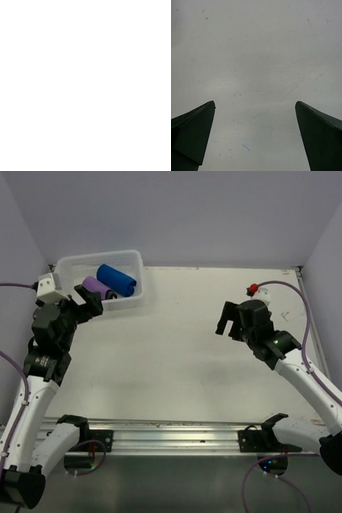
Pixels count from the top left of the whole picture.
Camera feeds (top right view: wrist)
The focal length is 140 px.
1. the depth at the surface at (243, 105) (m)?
0.353 metres
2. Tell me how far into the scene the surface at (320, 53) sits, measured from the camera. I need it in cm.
31.7 centimetres
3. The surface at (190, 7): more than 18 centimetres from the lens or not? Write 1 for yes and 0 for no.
1
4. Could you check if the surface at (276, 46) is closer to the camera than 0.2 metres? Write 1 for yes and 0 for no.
0
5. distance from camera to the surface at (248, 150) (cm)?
34.3 centimetres
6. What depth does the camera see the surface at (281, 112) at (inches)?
13.0 inches
